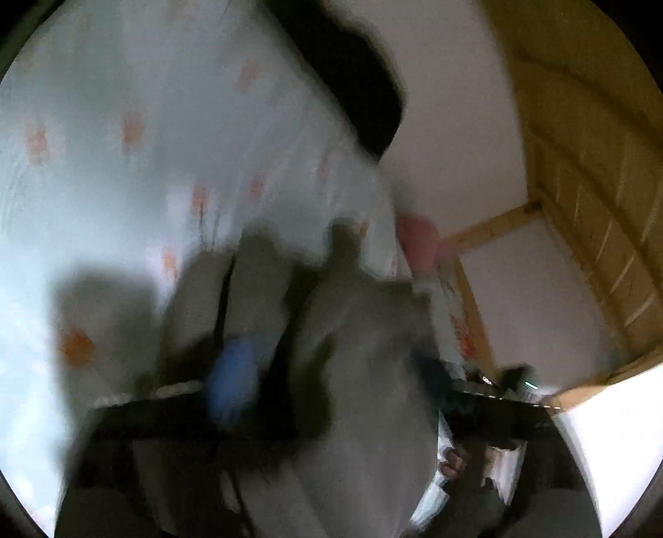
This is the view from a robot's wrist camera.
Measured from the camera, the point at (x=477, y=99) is 29.6 in away.
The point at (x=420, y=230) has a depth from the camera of 38.6 in.
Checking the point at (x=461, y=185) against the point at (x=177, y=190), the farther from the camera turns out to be the point at (x=461, y=185).
